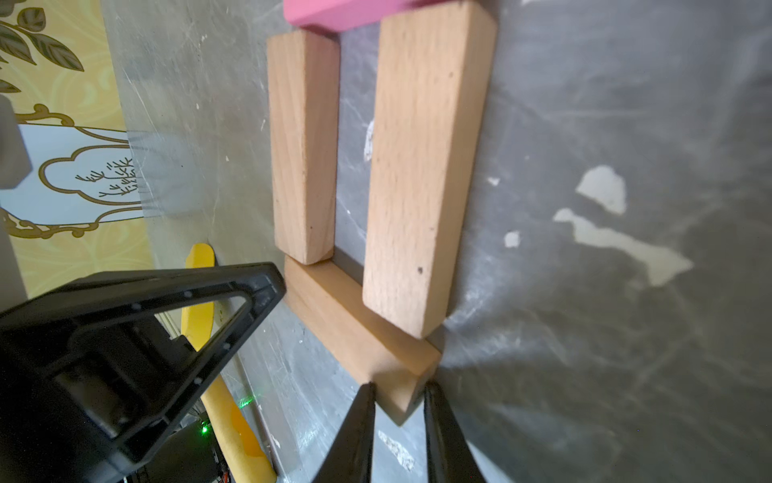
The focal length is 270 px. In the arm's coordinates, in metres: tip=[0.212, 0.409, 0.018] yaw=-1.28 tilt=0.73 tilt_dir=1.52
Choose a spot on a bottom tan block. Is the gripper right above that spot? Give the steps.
Bottom tan block: at (382, 356)
Where the gripper would land: (395, 397)
Offset right in the image: about -0.002 m
Offset up in the image: about 0.017 m
Image right, in the arm's axes = (cos(yaw), sin(yaw)) = (cos(-1.28), sin(-1.28)) = (0.287, -0.958)
Image up, in the arm's axes = (-sin(yaw), cos(yaw)) = (0.958, 0.287)
Move = offset right * image right + offset up * image up = -0.002 * (0.287, -0.958) + 0.017 * (0.958, 0.287) = (0.016, 0.007) m
Goal = tip + move = (0.212, 0.409) + (0.016, 0.007) = (0.228, 0.416) m
Length of the move = sqrt(0.016^2 + 0.007^2) = 0.017 m
Lined up (within 0.02 m)? 0.017 < 0.02, so yes
